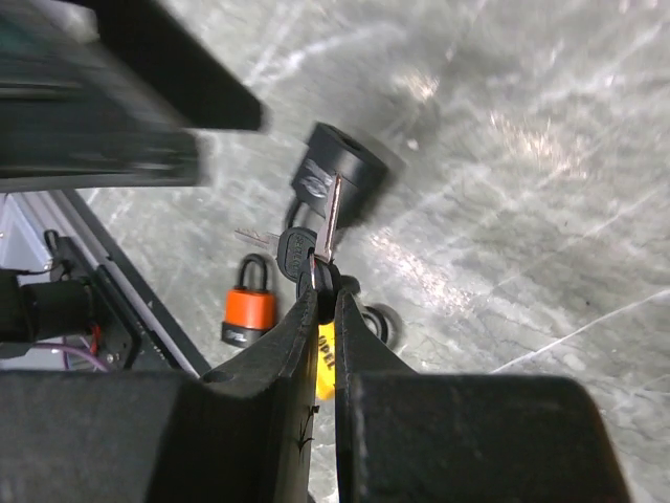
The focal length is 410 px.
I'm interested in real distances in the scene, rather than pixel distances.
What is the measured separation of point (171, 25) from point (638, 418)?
0.281 meters

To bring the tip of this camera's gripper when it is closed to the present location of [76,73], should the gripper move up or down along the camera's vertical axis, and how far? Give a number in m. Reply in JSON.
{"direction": "up", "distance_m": 0.062}

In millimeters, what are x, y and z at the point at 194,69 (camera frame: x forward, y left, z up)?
(185, 67, 81)

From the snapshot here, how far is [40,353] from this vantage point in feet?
1.833

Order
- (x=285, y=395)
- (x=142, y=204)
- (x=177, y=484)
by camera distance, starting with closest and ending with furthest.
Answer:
(x=177, y=484), (x=285, y=395), (x=142, y=204)

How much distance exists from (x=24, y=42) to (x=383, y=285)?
21.4cm

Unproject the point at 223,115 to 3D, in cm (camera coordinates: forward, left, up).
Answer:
(19.3, 5.6, 6.3)

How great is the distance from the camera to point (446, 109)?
24.5cm

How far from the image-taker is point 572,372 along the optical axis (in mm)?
211

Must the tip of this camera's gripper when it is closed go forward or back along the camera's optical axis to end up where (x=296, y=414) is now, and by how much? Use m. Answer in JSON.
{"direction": "back", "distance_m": 0.077}

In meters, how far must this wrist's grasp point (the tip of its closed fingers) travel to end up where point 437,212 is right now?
0.125

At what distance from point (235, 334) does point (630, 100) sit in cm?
28.6

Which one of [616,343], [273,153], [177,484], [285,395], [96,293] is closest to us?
[177,484]

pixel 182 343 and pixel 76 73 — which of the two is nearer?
pixel 76 73

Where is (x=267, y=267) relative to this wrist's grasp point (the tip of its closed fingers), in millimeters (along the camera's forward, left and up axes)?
(179, 54, 4)

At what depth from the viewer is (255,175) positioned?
334 mm

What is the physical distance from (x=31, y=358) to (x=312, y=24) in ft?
1.960

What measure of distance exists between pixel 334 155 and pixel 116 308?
0.335 m

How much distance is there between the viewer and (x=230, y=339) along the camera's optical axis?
1.045 feet

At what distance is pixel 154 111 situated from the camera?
0.348 ft

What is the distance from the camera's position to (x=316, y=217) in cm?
29.9

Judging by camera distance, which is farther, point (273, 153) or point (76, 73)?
point (273, 153)

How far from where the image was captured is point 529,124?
0.220 meters

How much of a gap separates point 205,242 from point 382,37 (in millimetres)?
225

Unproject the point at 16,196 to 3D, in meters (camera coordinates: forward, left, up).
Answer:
(0.610, 0.489, 0.079)

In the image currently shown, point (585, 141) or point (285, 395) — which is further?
point (585, 141)

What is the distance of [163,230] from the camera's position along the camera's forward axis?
40.7cm
